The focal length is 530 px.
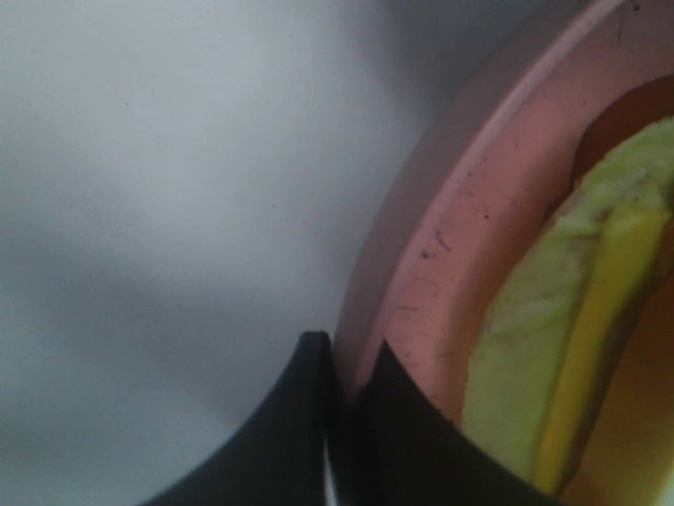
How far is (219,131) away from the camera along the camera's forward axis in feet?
0.63

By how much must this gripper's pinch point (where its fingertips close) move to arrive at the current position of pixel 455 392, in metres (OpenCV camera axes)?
(0.030, 0.009, 0.012)

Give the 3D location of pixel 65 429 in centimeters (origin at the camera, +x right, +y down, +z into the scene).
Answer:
(-10.4, 7.5, 20.4)

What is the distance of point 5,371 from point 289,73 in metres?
0.15

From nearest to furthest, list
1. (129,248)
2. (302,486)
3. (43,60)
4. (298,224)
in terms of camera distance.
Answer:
(302,486), (43,60), (129,248), (298,224)

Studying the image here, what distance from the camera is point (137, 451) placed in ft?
0.72

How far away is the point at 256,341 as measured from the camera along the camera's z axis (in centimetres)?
22.6

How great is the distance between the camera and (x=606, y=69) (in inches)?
4.44

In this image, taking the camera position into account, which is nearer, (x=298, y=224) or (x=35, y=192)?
(x=35, y=192)

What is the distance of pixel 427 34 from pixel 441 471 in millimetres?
187

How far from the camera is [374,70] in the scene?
21.0 centimetres

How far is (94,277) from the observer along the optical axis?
190mm

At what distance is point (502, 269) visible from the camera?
12.6cm

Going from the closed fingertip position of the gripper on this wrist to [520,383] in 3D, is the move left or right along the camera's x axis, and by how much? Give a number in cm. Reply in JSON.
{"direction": "right", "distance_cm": 4.3}

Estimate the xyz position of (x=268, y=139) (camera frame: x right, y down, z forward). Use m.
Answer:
(-0.026, -0.036, 0.201)

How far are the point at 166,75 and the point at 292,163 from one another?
0.06 m

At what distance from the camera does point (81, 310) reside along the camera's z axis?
7.56 inches

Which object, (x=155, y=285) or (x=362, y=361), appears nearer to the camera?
(x=362, y=361)

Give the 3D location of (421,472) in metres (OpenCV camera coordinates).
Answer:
(0.011, 0.030, 0.066)

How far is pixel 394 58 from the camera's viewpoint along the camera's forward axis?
0.696 feet

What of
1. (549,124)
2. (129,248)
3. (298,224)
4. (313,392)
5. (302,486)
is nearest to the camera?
(302,486)

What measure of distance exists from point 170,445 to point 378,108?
0.17 metres

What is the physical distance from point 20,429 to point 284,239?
12.0cm

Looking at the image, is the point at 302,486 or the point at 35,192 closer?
the point at 302,486

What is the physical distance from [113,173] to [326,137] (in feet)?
0.26

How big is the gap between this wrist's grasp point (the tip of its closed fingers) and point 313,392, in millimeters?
32

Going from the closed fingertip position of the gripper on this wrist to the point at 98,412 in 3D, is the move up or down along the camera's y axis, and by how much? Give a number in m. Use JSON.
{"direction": "down", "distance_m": 0.039}
